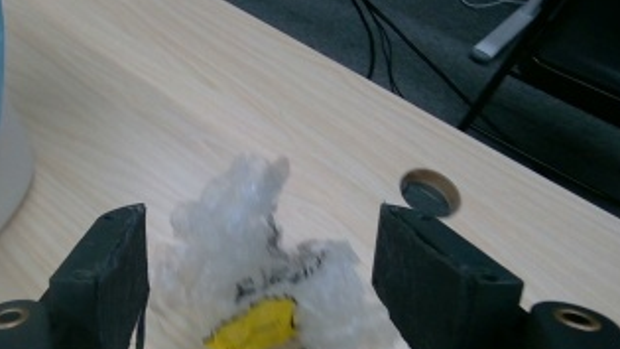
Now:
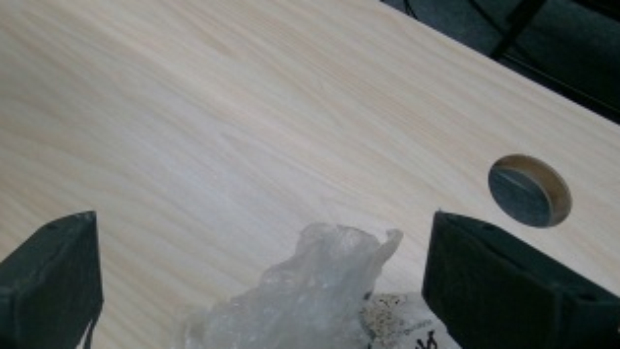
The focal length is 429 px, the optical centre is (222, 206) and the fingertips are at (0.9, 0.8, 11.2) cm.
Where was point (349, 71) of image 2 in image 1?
[304, 106]
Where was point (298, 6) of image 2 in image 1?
[270, 60]
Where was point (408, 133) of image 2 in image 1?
[342, 149]
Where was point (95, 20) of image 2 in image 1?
[118, 60]
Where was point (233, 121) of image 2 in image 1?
[213, 132]
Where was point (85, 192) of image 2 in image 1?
[99, 171]
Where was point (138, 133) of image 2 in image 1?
[143, 135]
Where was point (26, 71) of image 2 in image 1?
[65, 91]
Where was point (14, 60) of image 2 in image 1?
[58, 82]
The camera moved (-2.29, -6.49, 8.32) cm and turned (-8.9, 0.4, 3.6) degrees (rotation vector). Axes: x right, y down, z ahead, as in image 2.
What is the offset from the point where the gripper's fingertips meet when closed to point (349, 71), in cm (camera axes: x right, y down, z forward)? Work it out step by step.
Match in image 1: (304, 106)
Lens distortion: small
Without the rotation = (304, 106) rotated by (8.9, -0.4, -3.6) degrees = (296, 27)
Parallax in x = 296 - 349 = -53 px
Pixels from centre = 296 - 222 = 74 px
Depth = (focal length * move right - pixels from centre * move ahead) / parallax = (429 * (-2.29) - 74 * 8.32) / (-53) = (-982.41 - 615.68) / (-53) = -1598.09 / (-53) = 30.2 cm
Right of the camera = (x - centre x) * depth / focal length = (349 - 222) * 30.2 / 429 = 8.9 cm
Down from the camera = (y - centre y) * depth / focal length = (71 - 206) * 30.2 / 429 = -9.5 cm
Offset = (right, down, depth) - fingertips = (8.9, -9.5, 30.2) - (0.9, 0.8, 11.2) = (8.0, -10.3, 19.0) cm
Would the fingertips close on that exact spot? no
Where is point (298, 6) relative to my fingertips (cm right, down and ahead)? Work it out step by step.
Match in image 1: (270, 60)
Lens distortion: small
Without the rotation = (270, 60) rotated by (8.9, -0.4, -3.6) degrees = (258, -22)
Parallax in x = 258 - 298 = -40 px
Pixels from centre = 258 - 222 = 36 px
Depth = (focal length * move right - pixels from centre * move ahead) / parallax = (429 * (-2.29) - 36 * 8.32) / (-40) = (-982.41 - 299.52) / (-40) = -1281.93 / (-40) = 32.0 cm
Right of the camera = (x - centre x) * depth / focal length = (298 - 222) * 32.0 / 429 = 5.7 cm
Down from the camera = (y - centre y) * depth / focal length = (6 - 206) * 32.0 / 429 = -14.9 cm
Offset = (right, down, depth) - fingertips = (5.7, -14.9, 32.0) - (0.9, 0.8, 11.2) = (4.8, -15.7, 20.8) cm
Would the fingertips close on that exact spot? no
